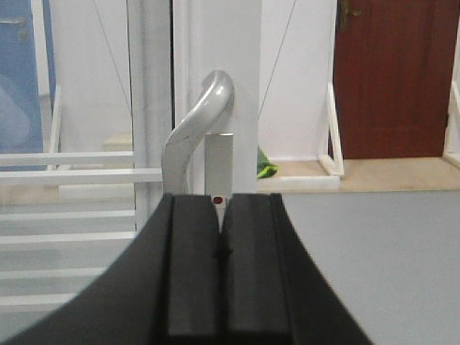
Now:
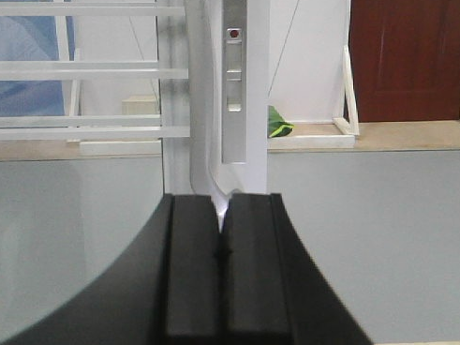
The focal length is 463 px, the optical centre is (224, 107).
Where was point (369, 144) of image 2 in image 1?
[354, 185]
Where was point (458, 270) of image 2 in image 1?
[446, 333]
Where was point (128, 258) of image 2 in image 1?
on the gripper
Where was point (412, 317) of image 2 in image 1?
out of view
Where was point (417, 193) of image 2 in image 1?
[403, 242]
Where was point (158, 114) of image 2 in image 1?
hidden
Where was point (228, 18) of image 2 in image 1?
[209, 189]
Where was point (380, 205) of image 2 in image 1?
[366, 256]
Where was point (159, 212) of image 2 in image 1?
on the gripper
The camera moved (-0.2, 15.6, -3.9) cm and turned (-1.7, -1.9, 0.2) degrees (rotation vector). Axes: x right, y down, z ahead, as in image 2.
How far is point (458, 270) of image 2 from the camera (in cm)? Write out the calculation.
Match in image 1: (446, 333)
Lens distortion: small
Without the rotation = (446, 333) rotated by (1.7, 1.9, -0.2) degrees = (463, 319)
Parallax in y = 319 - 270 = 49 px
Pixels from centre = 319 - 107 = 212 px
Depth = (focal length · move down - pixels from centre · move ahead) / parallax = (463 · 15.6 - 212 · (-3.9)) / 49 = (7222.8 - (-826.8)) / 49 = 8049.6 / 49 = 164.3 cm
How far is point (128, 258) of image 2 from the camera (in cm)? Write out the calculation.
Match in image 1: it moves with the camera, so can't triangulate
Estimated depth ≈ 8.8 cm
